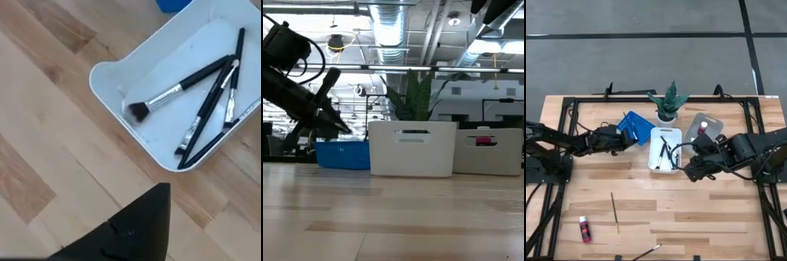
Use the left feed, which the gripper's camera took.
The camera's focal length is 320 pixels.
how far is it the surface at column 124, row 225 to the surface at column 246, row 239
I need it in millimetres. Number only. 291
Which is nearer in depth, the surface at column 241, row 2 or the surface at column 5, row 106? surface at column 241, row 2
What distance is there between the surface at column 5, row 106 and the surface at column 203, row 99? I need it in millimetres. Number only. 243
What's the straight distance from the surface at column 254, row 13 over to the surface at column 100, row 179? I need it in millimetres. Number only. 256
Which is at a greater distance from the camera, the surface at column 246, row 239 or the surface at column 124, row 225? surface at column 246, row 239
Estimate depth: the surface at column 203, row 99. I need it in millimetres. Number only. 362
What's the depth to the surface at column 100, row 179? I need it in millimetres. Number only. 372
